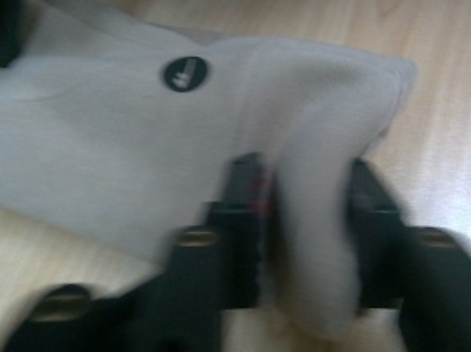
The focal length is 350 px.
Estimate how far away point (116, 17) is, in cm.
16.0
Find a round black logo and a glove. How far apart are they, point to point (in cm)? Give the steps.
Round black logo: at (185, 73), depth ≈ 13.6 cm
Glove: at (90, 135), depth ≈ 12.7 cm
Gap across the image ≈ 4.1 cm
Depth gap = 13.6 - 12.7 = 0.9 cm
Distance = √(gap across the image² + depth gap²) = √(4.1² + 0.9²) = 4.2 cm
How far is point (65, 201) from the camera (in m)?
0.115
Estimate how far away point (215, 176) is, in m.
0.113
